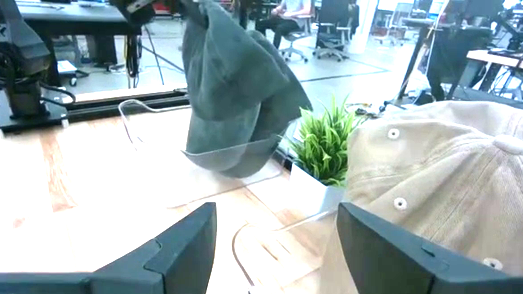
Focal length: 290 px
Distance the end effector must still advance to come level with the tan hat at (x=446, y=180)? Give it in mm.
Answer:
Around 80 millimetres.
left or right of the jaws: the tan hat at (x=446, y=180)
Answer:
Right.
